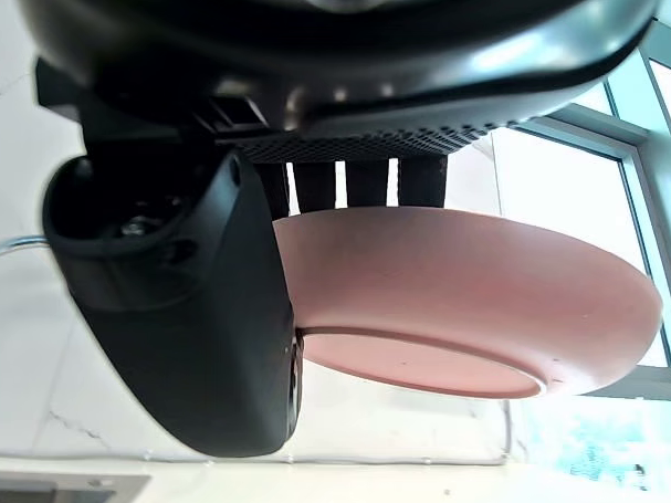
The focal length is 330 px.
between point (549, 287) and point (62, 345) which is further from camera

point (62, 345)

Work out which of point (264, 276) and point (415, 296) is closer to the camera.

point (264, 276)

What's the depth to the pink bowl at (467, 307), in m?

0.089 m

Does point (202, 460) sit beyond the 0.25 m mark from the camera? (Y/N)

Y

How far does point (341, 305) lie from the point of view of this shot, in m?

0.096 m

Depth estimate for point (483, 366), please. (in m)

0.160 m

Estimate how far point (202, 460) lies from the pink bowl at (467, 307) in the physical scene. (in m)

0.570 m

